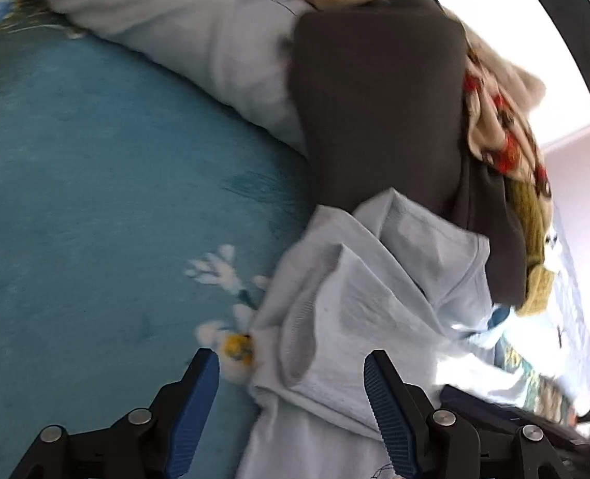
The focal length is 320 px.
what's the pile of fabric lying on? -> a teal floral cloth
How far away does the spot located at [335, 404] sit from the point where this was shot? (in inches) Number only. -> 6.4
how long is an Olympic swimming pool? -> An Olympic swimming pool is 50 metres long.
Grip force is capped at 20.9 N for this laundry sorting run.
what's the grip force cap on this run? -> The grip force is capped at 20.9 N.
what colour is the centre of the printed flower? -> The flower's centre is yellow.
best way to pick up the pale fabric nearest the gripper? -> pinch a raised fold and lift slowly
